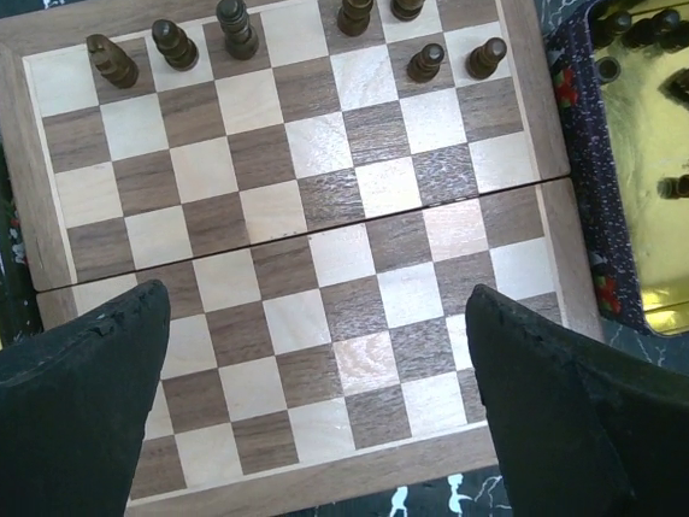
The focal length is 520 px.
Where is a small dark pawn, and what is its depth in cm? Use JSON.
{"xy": [488, 53], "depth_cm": 24.8}
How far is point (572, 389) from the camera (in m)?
0.09
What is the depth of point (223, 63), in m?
0.27
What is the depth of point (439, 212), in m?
0.27
